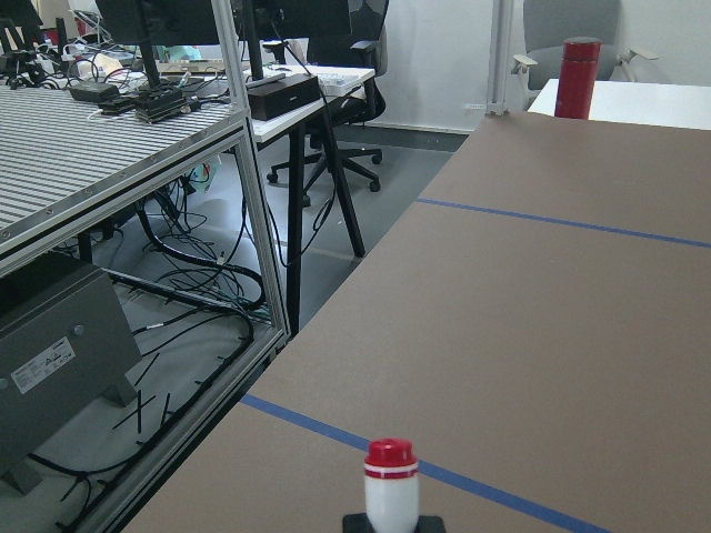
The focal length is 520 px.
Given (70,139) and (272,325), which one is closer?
(70,139)

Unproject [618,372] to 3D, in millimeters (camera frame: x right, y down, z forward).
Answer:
(223, 89, 438)

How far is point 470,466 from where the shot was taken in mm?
376

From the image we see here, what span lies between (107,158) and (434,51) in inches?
84.07

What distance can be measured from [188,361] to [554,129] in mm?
1193

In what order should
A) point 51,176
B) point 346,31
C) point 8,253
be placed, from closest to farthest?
point 8,253 < point 51,176 < point 346,31

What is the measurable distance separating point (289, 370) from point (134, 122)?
39.15 inches

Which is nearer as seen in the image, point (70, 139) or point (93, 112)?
point (70, 139)

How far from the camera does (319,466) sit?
1.264 feet

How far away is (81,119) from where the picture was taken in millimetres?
1291

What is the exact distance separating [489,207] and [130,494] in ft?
3.447

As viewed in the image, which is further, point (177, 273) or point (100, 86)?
point (177, 273)

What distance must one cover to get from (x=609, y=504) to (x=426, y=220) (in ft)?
1.330

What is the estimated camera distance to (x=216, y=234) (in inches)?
93.58

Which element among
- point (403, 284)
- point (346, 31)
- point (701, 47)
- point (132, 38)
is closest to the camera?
point (403, 284)

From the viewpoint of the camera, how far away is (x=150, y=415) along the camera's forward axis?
1388mm

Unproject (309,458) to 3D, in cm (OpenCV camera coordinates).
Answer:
(-3.5, 14.4, 39.2)

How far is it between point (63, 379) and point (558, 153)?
1.175 meters

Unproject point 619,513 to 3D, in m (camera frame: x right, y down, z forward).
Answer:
(0.174, 0.162, 0.339)

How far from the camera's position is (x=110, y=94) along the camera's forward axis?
138.8cm

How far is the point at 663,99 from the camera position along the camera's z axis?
1.298 metres

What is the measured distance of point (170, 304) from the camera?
5.855 ft

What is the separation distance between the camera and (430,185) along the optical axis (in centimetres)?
76.0
